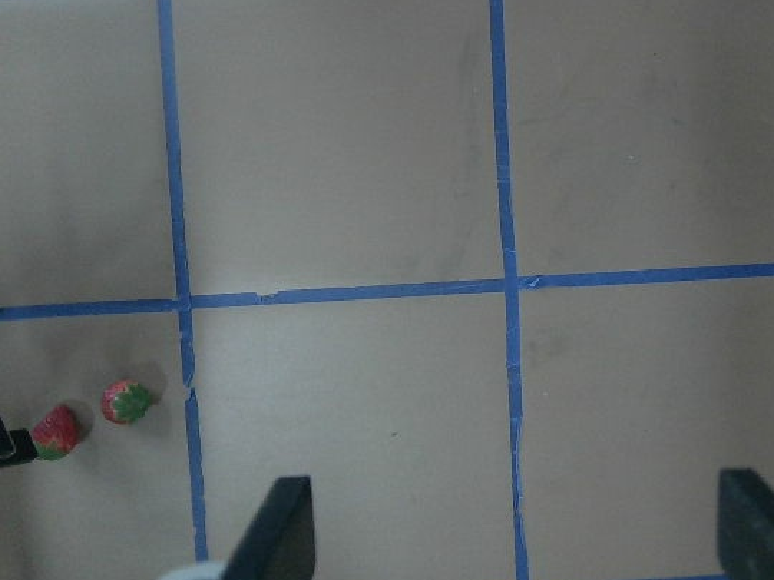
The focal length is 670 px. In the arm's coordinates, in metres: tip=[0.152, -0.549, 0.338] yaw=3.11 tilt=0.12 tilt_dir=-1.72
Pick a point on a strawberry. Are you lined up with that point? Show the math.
Strawberry: at (125, 400)
Where the gripper would land: (476, 331)
Error right in the image ≈ -0.250 m
Error up in the image ≈ -0.041 m
Image right, in the arm's axes = (cos(yaw), sin(yaw)) = (cos(3.11), sin(3.11)) = (-1.000, 0.032)
Image up, in the arm's axes = (-sin(yaw), cos(yaw)) = (-0.032, -1.000)
Move = error right * image right + error up * image up = -0.250 * (-1.000, 0.032) + (-0.041) * (-0.032, -1.000) = (0.251, 0.033) m
New position = tip + move = (0.152, -0.549) + (0.251, 0.033) = (0.403, -0.516) m
Length of the move = sqrt(0.251^2 + 0.033^2) = 0.253 m
Lined up (within 0.02 m)? 0.253 >= 0.02, so no
